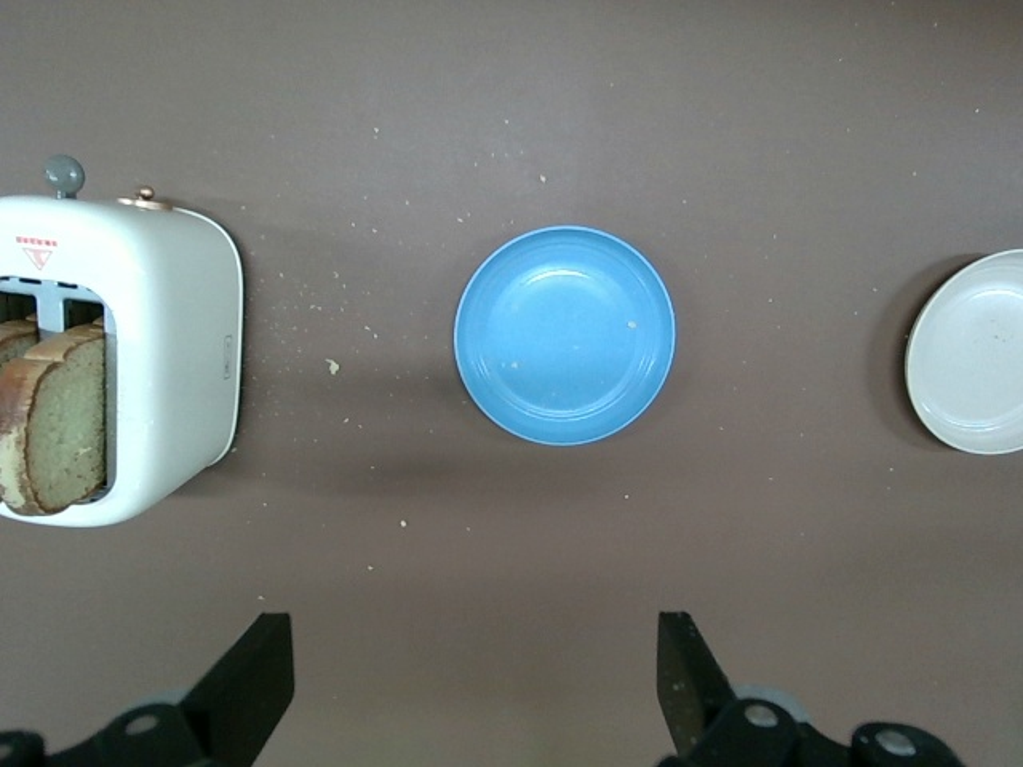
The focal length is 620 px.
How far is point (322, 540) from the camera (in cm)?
60.9
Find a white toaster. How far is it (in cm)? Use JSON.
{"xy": [168, 353], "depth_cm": 42.6}
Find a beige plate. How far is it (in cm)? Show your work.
Pixel: (971, 353)
Endpoints: (963, 269), (963, 451)
Apparent size = 451 - 269 = 182 px
Actual size ≈ 17.7 cm
Depth = focal length · actual size / apparent size = 620 · 17.7 / 182 = 60.3 cm
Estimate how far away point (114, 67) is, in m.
0.51
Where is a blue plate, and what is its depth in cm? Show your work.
Pixel: (563, 334)
Endpoints: (453, 335), (676, 335)
Apparent size = 676 - 453 = 223 px
Actual size ≈ 20.2 cm
Depth = focal length · actual size / apparent size = 620 · 20.2 / 223 = 56.2 cm
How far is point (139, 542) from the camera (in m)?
0.60
